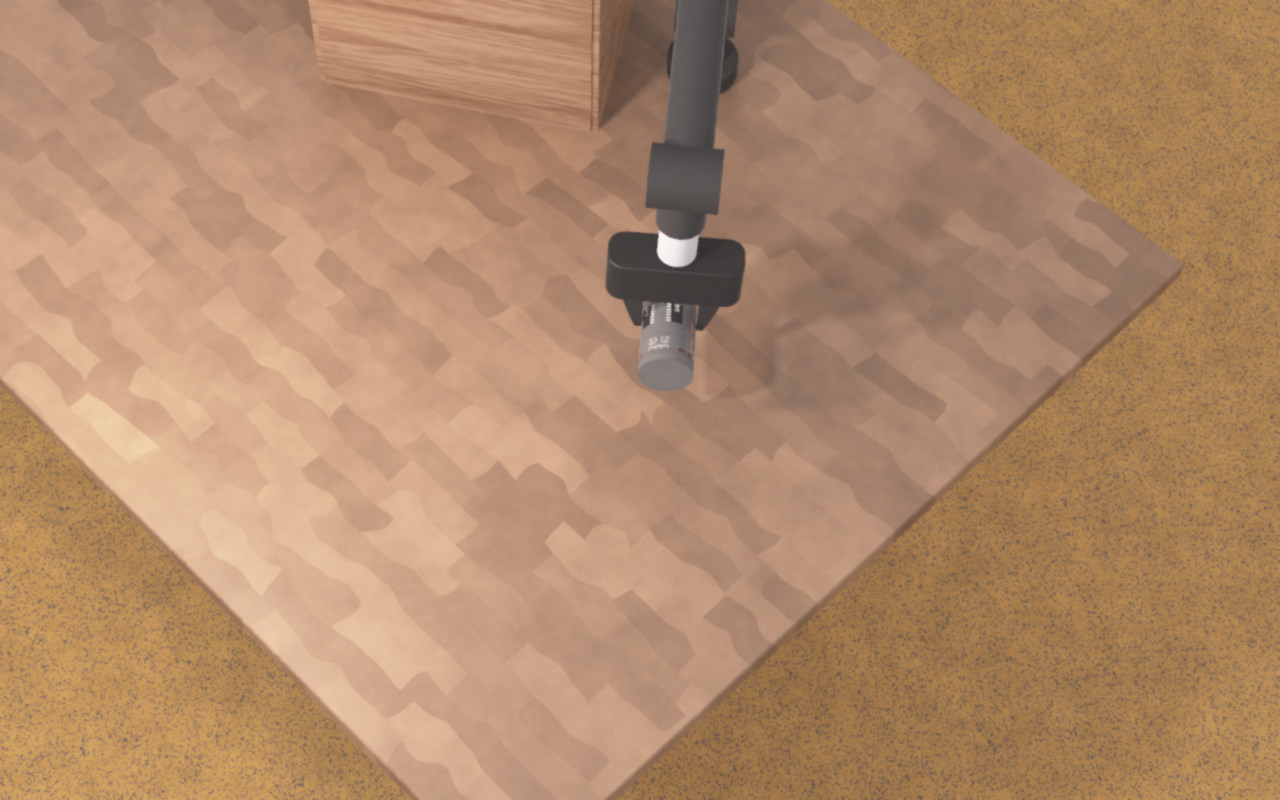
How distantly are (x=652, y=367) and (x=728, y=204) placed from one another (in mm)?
374

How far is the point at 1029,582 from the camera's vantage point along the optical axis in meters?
3.509

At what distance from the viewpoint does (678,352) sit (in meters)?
2.493

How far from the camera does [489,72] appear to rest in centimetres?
279.2

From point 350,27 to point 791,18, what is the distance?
59.5 cm

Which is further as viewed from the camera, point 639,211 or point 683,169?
point 639,211

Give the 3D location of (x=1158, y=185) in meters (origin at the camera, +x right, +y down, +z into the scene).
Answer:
(0.919, -0.380, 3.935)

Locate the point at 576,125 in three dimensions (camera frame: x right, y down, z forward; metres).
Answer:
(-0.081, -0.352, 2.844)

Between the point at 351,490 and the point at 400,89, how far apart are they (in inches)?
23.08

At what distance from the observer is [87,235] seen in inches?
107.92

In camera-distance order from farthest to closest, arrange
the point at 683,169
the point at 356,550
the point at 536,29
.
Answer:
the point at 536,29, the point at 356,550, the point at 683,169

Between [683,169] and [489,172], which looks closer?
[683,169]

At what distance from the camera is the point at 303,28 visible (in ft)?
9.605

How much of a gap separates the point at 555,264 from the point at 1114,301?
0.689 meters

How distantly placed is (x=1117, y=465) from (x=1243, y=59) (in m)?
0.934

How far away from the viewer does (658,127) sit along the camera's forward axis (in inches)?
112.42

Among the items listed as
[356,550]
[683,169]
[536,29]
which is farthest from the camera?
[536,29]

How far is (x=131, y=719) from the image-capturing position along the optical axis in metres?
3.345

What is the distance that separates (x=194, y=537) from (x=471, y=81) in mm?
696

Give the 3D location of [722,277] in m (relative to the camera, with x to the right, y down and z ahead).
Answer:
(0.090, -0.134, 2.422)

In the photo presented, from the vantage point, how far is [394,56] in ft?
9.203

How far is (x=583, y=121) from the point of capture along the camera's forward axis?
2.834 meters
